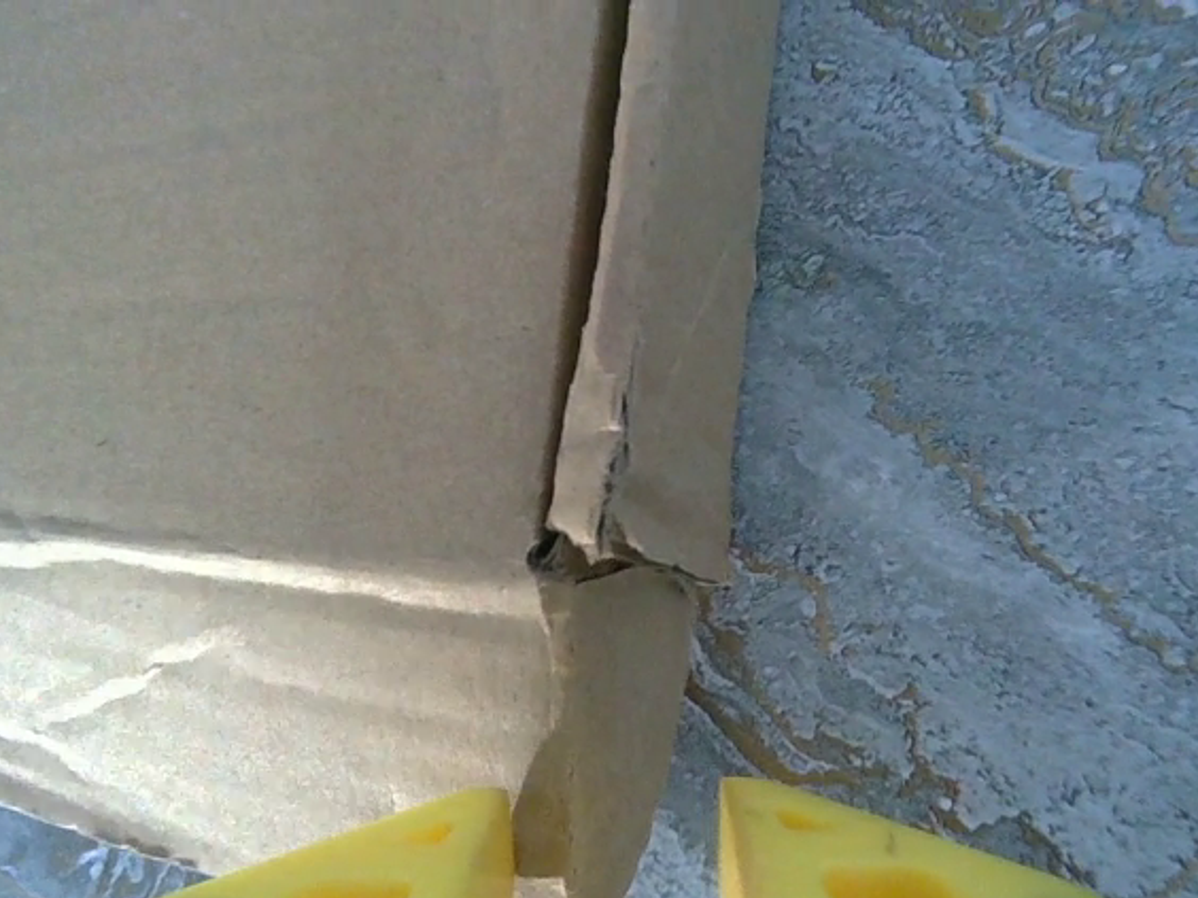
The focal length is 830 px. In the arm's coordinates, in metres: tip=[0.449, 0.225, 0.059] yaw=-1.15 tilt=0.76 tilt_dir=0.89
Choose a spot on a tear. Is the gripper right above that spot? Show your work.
Tear: at (566, 546)
Spot straight below the gripper: (715, 787)
Gap right in the image ≈ 0.001 m
Gap up in the image ≈ 0.029 m
Image right, in the arm's axes = (cos(yaw), sin(yaw)) = (cos(-1.15), sin(-1.15)) = (0.408, -0.913)
Image up, in the arm's axes = (-sin(yaw), cos(yaw)) = (0.913, 0.408)
Move = gap right × image right + gap up × image up = 0.001 × (0.408, -0.913) + 0.029 × (0.913, 0.408) = (0.027, 0.011) m
Goal = tip + move = (0.449, 0.225) + (0.027, 0.011) = (0.476, 0.236) m
Distance to move = √(0.027² + 0.011²) = 0.029 m
Lined up (within 0.02 m)? 0.029 ≥ 0.02, so no
